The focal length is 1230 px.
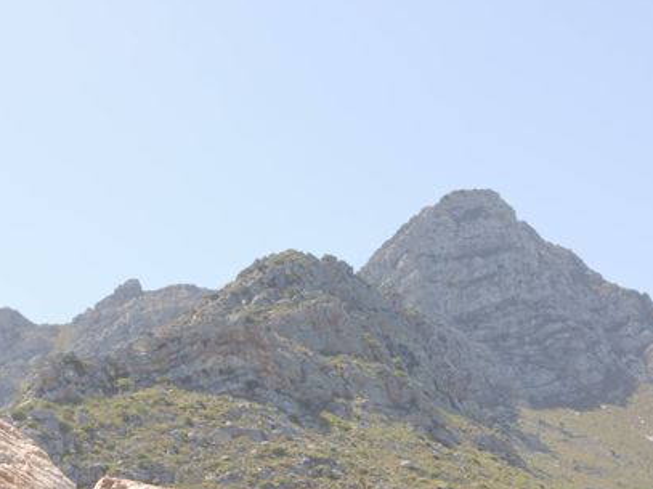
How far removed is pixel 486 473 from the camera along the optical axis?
72.5 meters

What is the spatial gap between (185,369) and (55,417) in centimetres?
1282

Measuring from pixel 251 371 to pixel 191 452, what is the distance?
13.7 meters

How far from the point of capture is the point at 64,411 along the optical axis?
68974 mm

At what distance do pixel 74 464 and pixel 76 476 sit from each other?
1756mm

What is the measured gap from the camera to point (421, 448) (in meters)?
74.5

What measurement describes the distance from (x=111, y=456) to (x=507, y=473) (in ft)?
82.8

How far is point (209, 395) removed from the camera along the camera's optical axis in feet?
243

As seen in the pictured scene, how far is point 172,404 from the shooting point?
235ft

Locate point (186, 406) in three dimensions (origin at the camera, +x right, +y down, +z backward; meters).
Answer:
(-8.17, 9.51, -71.57)

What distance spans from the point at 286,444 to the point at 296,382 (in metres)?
12.4

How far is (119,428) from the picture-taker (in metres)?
67.5

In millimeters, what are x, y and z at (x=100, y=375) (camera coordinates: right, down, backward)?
(-14063, 8209, -76022)

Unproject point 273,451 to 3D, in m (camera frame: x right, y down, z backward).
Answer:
(-2.80, 10.98, -64.71)

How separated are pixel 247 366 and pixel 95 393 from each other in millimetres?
9872

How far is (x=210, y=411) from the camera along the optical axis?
70589 mm

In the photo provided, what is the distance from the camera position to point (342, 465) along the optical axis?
64618 mm

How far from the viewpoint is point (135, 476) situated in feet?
192
